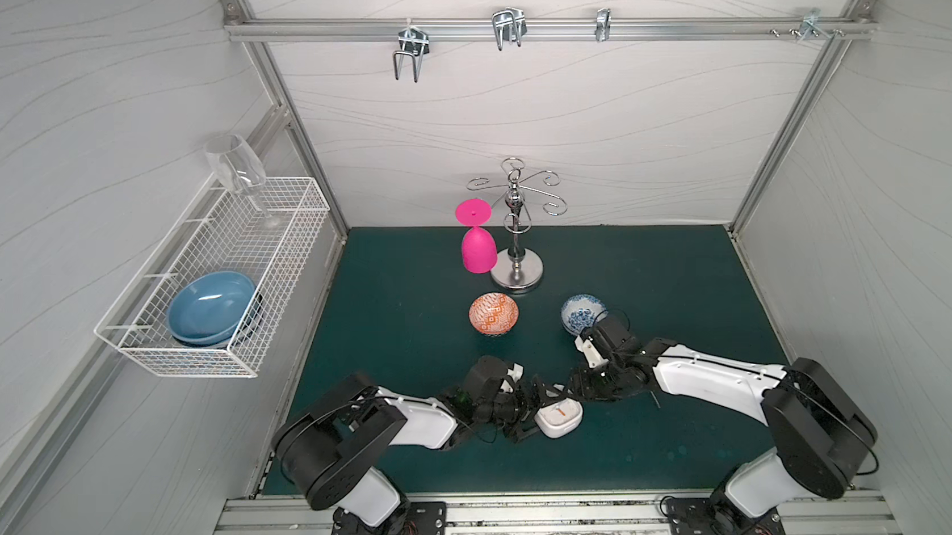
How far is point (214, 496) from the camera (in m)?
0.74
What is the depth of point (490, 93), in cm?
94.2
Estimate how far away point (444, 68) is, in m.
0.89
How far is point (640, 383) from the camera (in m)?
0.65
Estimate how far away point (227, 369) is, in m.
0.59
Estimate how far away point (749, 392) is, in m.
0.50
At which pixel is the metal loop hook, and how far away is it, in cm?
(510, 25), 77.7 cm
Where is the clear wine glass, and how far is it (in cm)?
(243, 173), 70.8 cm
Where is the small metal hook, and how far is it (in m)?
(603, 28), 0.794 m
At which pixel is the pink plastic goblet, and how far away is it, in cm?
(481, 251), 92.5 cm
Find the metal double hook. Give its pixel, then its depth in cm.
(414, 41), 79.5 cm
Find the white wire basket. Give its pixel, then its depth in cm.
(211, 301), 63.1 cm
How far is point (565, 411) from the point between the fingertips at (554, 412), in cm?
2.3
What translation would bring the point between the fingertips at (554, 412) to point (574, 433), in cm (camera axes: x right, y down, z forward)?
3.9, 4.4, 0.2
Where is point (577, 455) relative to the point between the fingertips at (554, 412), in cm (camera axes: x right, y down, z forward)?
4.3, 8.2, -1.2
